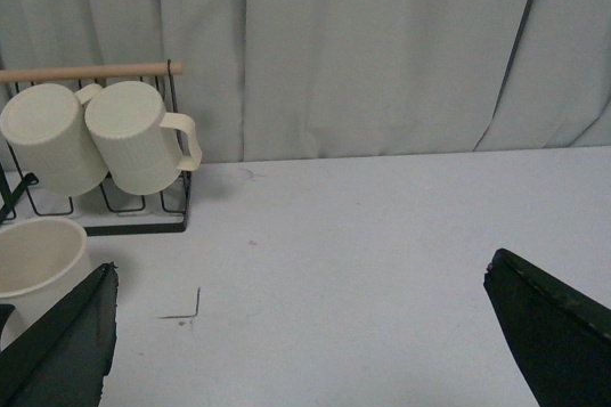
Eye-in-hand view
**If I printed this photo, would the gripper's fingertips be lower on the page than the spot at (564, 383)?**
no

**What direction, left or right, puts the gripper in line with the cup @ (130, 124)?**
left

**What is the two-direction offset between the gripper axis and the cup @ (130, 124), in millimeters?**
116 to the left; 108 down

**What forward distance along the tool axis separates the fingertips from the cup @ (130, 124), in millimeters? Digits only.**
302

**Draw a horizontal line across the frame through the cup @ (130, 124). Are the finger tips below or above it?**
below

